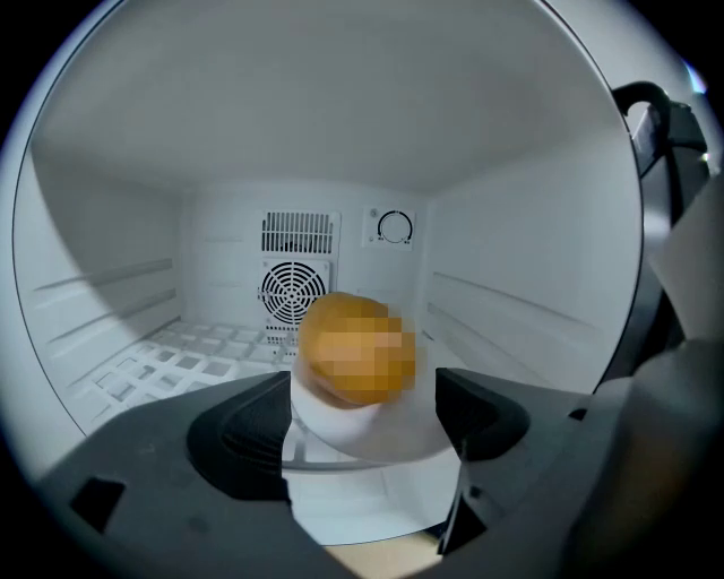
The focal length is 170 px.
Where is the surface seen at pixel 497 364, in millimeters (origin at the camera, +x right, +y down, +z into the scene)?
(96, 56, 100)

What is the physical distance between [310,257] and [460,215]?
0.17 meters

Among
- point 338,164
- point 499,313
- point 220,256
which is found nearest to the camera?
point 499,313

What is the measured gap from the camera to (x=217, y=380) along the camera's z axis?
100 mm

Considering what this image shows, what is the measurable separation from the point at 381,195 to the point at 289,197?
10.8 centimetres

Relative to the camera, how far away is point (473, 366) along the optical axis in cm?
12.1

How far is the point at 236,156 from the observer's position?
0.11 meters

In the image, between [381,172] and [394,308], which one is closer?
[381,172]

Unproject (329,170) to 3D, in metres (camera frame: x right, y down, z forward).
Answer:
(-0.036, -0.123, 0.155)

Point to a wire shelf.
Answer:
(171, 356)

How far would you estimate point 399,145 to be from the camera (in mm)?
108

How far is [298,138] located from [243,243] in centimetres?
13.4

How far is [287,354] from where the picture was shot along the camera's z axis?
15.3 cm

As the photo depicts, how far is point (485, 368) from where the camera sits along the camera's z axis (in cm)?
10.9

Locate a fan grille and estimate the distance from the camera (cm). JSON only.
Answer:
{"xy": [292, 291], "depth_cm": 18.9}

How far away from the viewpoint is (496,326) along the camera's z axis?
0.11 meters

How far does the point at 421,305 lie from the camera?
20.9cm

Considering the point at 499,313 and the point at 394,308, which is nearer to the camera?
the point at 499,313

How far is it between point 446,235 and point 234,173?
24.5 centimetres
